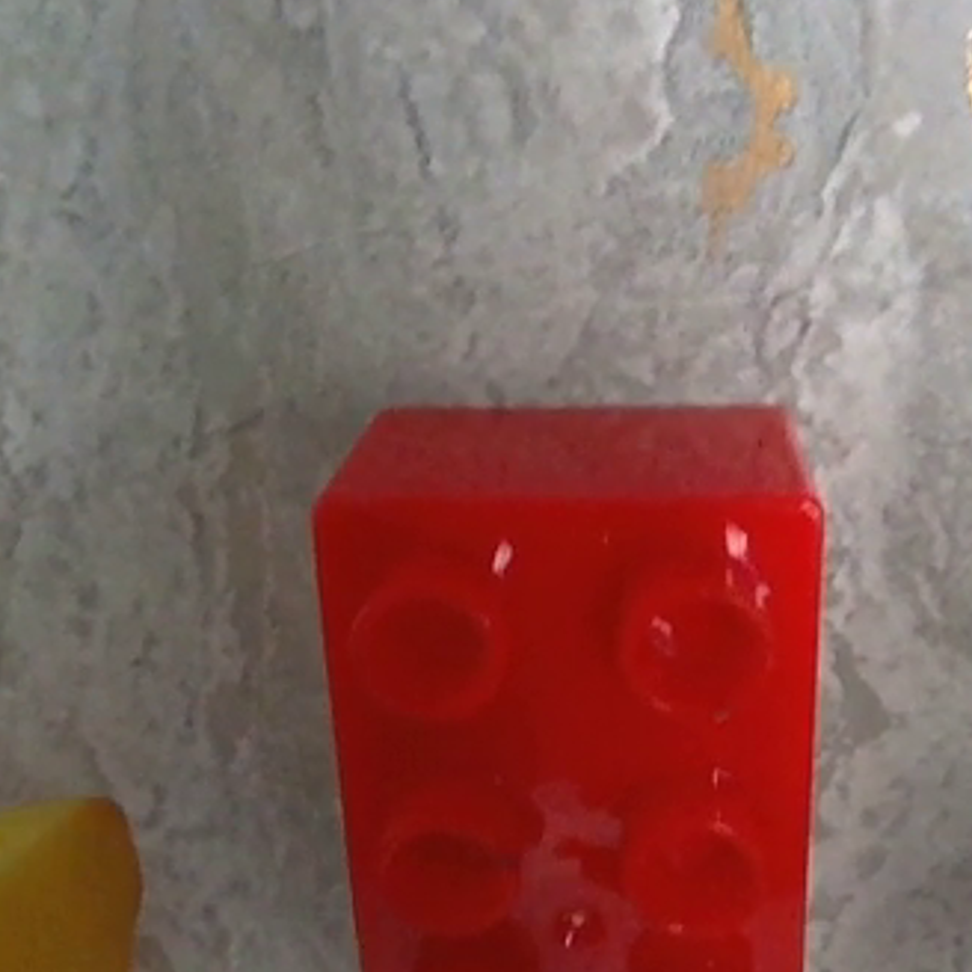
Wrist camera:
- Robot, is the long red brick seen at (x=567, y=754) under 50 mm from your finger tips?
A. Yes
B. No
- A.
